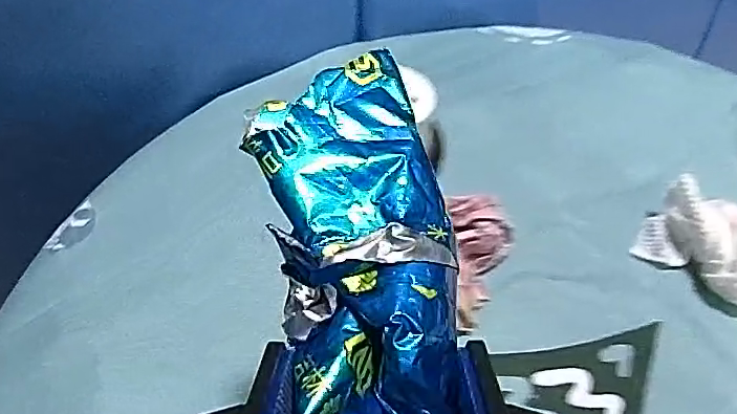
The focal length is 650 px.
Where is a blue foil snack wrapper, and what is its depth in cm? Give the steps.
Position in the image: (368, 245)
Edges: (289, 286), (457, 267)
Apparent size = sqrt((457 - 289)^2 + (286 - 267)^2) = 169 px
True size: about 3.1 cm
Depth = focal length * true size / apparent size = 650 * 3.1 / 169 = 11.9 cm
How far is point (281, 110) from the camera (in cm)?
12.5
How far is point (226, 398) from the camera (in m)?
0.22
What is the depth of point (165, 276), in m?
0.25
